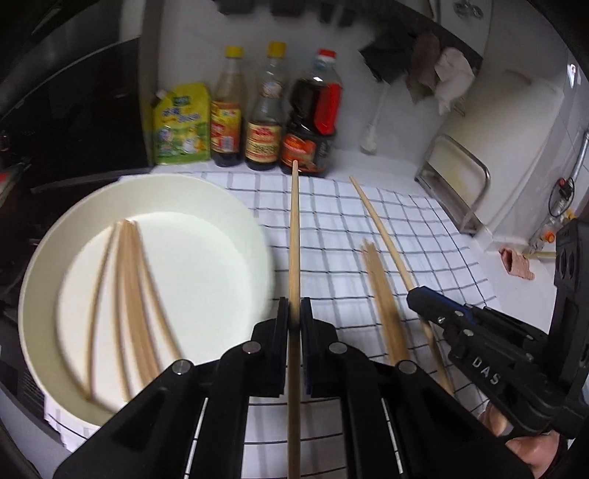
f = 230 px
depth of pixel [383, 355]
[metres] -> Its depth is about 0.222 metres.
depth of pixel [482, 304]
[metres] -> Its depth is about 0.278 metres.
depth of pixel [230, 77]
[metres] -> Its depth is about 0.304 metres.
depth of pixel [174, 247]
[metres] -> Its depth is about 0.248 metres.
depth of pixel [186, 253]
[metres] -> Its depth is about 0.246 metres.
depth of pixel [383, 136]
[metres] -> Its depth is about 0.471 metres.
